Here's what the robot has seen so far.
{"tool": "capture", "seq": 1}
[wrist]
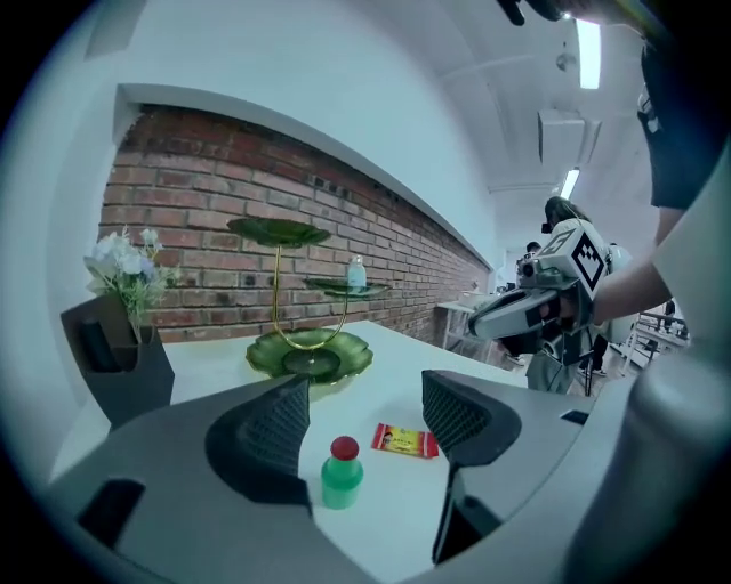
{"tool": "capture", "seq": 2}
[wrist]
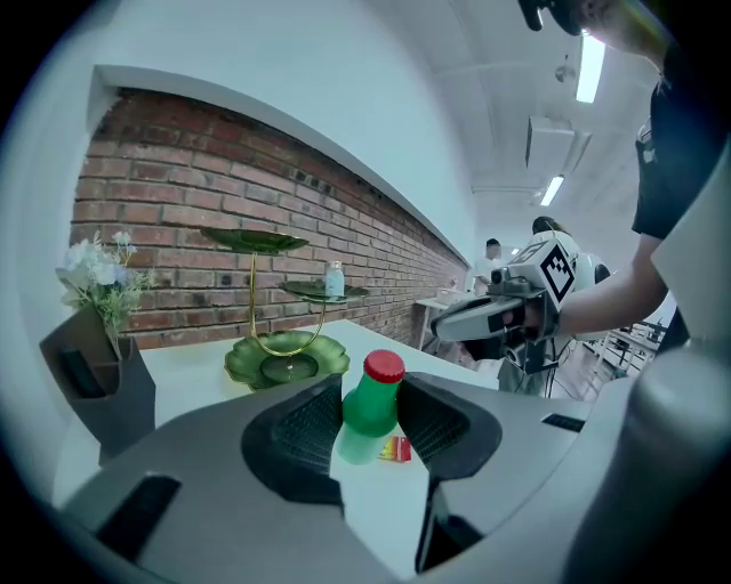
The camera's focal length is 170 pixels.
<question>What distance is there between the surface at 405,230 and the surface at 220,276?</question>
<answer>46.6 in.</answer>
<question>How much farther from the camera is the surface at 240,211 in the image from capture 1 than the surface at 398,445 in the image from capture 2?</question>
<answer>9.9 in.</answer>
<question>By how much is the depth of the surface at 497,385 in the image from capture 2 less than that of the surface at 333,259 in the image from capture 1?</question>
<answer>14.4 in.</answer>
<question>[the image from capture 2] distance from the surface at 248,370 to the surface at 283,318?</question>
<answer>15.2 in.</answer>
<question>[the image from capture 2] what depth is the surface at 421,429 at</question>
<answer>2.8 in.</answer>
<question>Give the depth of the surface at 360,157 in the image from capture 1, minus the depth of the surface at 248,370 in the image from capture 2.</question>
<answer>12.2 in.</answer>
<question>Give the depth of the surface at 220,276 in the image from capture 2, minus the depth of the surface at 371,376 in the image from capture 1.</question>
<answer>4.1 in.</answer>
